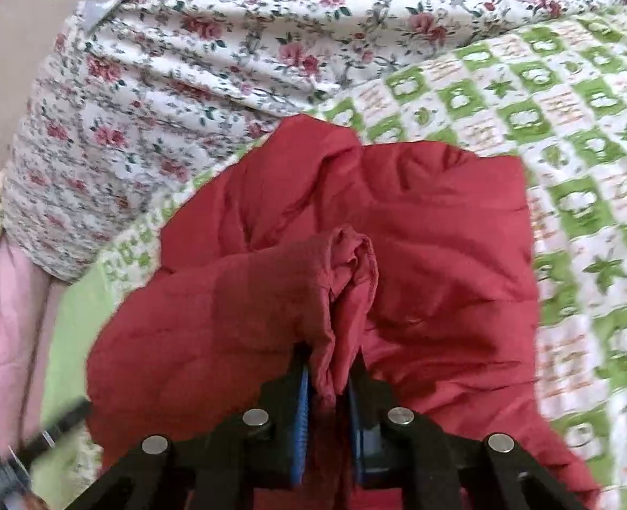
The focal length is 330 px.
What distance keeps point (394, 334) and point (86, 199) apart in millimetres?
557

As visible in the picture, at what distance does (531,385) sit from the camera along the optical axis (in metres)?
0.118

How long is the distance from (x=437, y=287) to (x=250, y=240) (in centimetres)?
17.1

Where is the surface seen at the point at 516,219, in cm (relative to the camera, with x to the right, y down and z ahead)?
(10.5, -1.9, 14.8)

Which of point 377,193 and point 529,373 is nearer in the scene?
point 529,373

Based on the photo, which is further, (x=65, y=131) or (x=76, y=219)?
(x=76, y=219)

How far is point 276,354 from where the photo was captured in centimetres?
12.0

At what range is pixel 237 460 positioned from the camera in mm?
60

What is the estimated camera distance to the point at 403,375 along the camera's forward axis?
0.488 feet

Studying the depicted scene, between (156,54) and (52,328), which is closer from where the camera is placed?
(156,54)

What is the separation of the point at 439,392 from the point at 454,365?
0.015 metres

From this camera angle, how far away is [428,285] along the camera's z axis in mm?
150

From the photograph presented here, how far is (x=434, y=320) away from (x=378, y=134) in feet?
0.709

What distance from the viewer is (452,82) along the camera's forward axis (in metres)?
0.265

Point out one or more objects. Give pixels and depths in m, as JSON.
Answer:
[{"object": "floral quilt", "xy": [317, 5], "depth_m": 0.263}, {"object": "red jacket", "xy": [425, 241], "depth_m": 0.153}]

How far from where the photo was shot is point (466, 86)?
0.255 metres

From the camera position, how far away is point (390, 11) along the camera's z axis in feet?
0.841

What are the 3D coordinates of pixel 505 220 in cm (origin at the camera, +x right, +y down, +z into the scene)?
(9.7, -1.8, 14.7)
